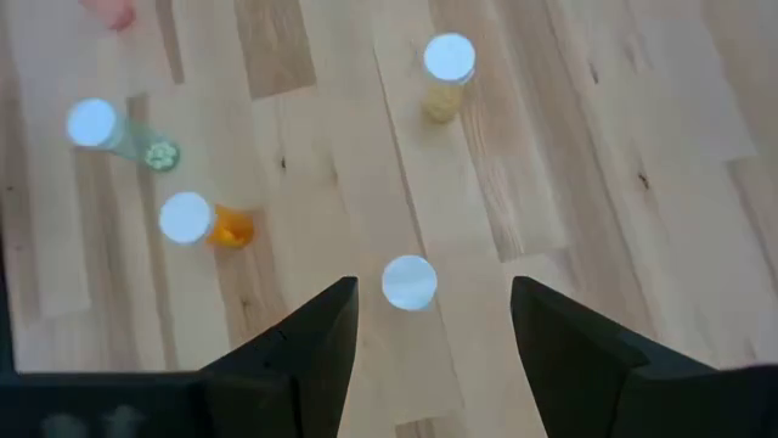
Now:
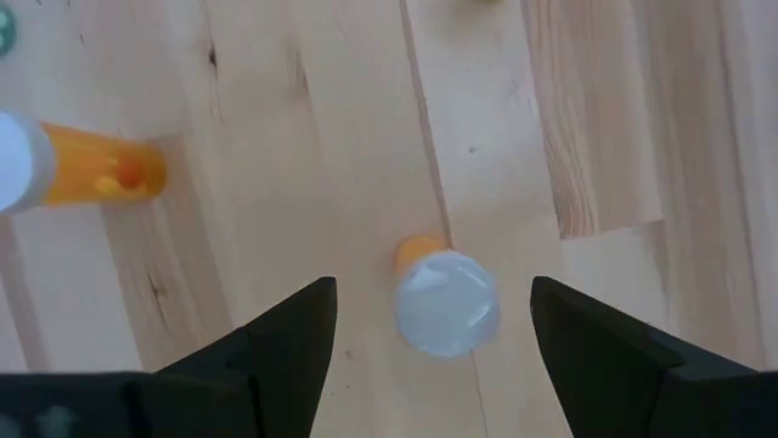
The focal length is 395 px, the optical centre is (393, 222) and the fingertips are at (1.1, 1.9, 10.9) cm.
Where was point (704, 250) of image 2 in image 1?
[600, 266]
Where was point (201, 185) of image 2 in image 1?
[273, 237]
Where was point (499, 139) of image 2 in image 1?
[454, 201]
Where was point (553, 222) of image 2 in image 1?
[494, 250]
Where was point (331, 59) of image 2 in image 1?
[351, 162]
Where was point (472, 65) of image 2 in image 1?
[435, 158]
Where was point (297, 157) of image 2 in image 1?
[331, 219]
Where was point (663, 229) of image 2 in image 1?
[569, 253]
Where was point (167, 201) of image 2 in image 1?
[253, 248]
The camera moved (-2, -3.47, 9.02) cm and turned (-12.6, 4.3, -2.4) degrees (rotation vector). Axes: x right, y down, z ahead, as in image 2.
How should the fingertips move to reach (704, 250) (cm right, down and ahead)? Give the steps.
Same point in image 1: (600, 266)
Lens distortion: small
Without the rotation = (600, 266) rotated by (12.6, -4.3, 2.4) degrees = (563, 186)
Parallax in x = 563 - 704 = -141 px
Pixels from centre = 563 - 393 = 170 px
Depth = (focal length * move right - pixels from centre * move ahead) / parallax = (395 * (-2) - 170 * 9.02) / (-141) = (-790 - 1533.4) / (-141) = -2323.4 / (-141) = 16.5 cm
Right of the camera ~ 13.2 cm
Down from the camera ~ 1.1 cm
From the fingertips = (right, down, depth) - fingertips = (13.2, 1.1, 16.5) - (1.1, 1.9, 10.9) = (12.1, -0.8, 5.6) cm
Is that point where the fingertips would close? no
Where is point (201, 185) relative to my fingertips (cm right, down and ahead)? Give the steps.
Same point in image 1: (273, 237)
Lens distortion: small
Without the rotation = (273, 237) rotated by (12.6, -4.3, 2.4) degrees = (239, 143)
Parallax in y = 143 - 185 = -42 px
Pixels from centre = 143 - 222 = -79 px
Depth = (focal length * move down - pixels from centre * move ahead) / parallax = (395 * (-3.47) - (-79) * 9.02) / (-42) = (-1370.65 - (-712.58)) / (-42) = -658.07 / (-42) = 15.7 cm
Right of the camera = (x - centre x) * depth / focal length = (201 - 393) * 15.7 / 395 = -7.6 cm
Down from the camera = (y - centre y) * depth / focal length = (185 - 222) * 15.7 / 395 = -1.5 cm
From the fingertips = (right, down, depth) - fingertips = (-7.6, -1.5, 15.7) - (1.1, 1.9, 10.9) = (-8.7, -3.4, 4.8) cm
Is that point where the fingertips would close? no
